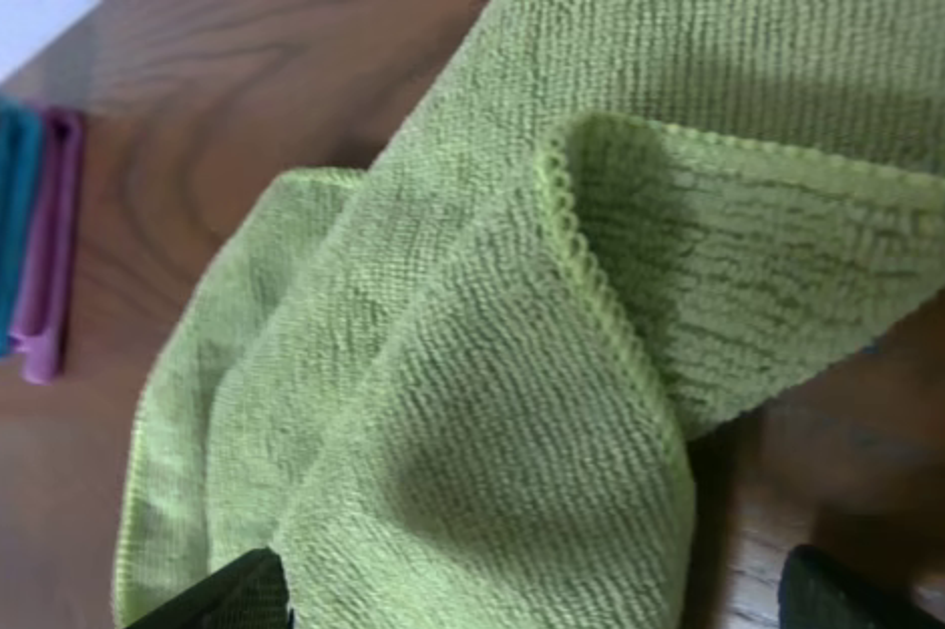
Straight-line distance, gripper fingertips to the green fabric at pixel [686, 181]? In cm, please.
~6.2 cm
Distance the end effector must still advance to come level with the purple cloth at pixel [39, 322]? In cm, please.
~27.7 cm
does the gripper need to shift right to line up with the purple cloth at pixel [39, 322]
no
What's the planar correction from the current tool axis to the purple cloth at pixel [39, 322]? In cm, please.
28.6 cm to the left, 6.6 cm down
